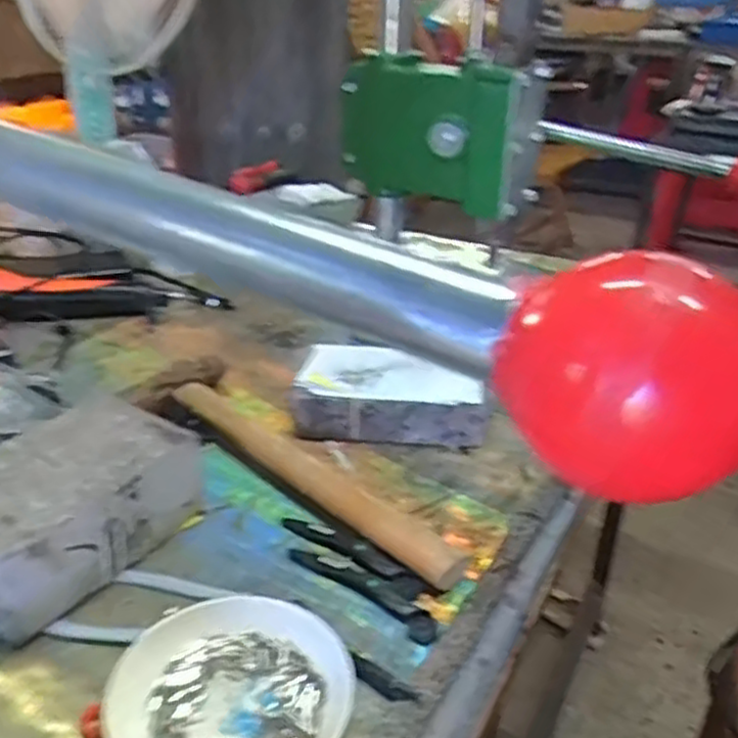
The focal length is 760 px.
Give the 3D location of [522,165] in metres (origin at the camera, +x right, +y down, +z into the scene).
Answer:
(0.137, -0.182, 0.683)

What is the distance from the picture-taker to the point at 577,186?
2.47 metres

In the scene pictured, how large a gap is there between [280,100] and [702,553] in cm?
127.6

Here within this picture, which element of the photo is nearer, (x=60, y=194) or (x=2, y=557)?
(x=2, y=557)

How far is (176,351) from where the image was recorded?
734 mm

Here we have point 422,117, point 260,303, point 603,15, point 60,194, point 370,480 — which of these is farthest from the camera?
point 603,15

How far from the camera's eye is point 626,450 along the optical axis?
0.10m

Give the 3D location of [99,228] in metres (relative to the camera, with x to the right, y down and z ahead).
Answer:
(-0.361, -0.189, 1.026)

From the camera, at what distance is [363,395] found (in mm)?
593

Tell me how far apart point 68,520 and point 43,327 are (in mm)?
356

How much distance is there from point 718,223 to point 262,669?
2217 mm

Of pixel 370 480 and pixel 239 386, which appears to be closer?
pixel 370 480

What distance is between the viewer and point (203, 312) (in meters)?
0.81

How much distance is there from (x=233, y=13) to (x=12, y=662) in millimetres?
1481

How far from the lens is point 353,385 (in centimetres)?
60.2

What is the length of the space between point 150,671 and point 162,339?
0.40 m

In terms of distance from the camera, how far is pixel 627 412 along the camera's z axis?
0.326ft

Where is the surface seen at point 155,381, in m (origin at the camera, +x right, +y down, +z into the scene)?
(-0.177, 0.011, 0.636)

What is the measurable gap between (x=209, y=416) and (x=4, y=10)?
1.08 m

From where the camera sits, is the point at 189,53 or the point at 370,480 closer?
the point at 370,480

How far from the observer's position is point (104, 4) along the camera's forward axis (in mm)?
1175

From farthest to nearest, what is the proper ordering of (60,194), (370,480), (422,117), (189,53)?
(189,53), (60,194), (422,117), (370,480)

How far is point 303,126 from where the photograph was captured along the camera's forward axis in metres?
1.80
